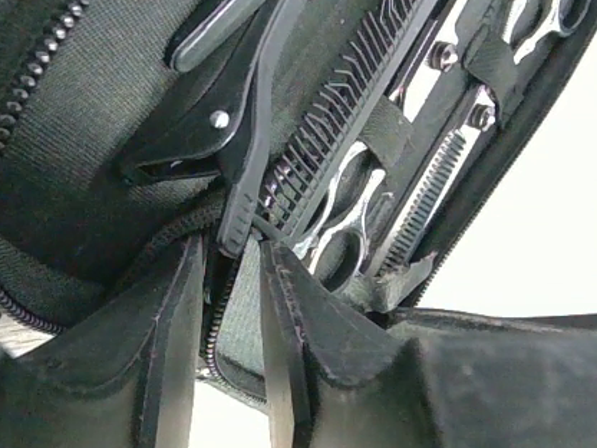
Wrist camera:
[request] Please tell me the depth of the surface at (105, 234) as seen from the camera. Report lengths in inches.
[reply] About 4.7 in from the camera.
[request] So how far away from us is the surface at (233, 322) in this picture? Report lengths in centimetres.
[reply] Looks like 16.1 cm.
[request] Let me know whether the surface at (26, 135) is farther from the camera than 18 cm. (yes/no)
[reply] No
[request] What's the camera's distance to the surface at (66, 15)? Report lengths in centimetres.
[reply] 9.0 cm, roughly.
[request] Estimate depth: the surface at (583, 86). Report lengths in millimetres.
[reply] Roughly 324 mm from the viewpoint.
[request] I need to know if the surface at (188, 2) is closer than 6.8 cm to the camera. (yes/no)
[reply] No
